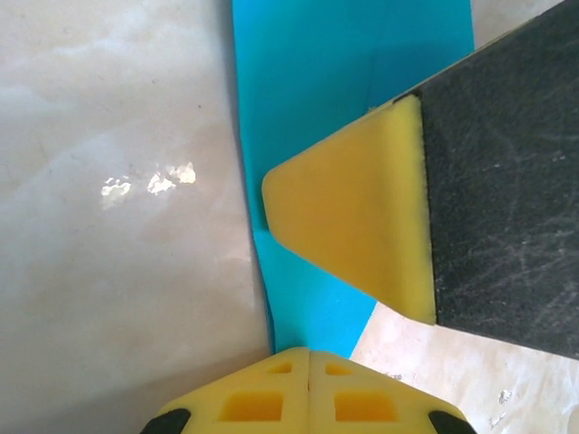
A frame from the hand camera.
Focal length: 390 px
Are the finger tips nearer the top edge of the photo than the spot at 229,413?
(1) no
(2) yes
2
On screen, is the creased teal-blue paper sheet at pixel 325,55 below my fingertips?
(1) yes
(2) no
2
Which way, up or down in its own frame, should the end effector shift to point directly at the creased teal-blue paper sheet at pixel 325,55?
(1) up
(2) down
1
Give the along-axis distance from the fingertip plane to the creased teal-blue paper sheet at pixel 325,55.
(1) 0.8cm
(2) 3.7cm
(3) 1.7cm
2
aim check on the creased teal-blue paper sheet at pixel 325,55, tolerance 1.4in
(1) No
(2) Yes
1
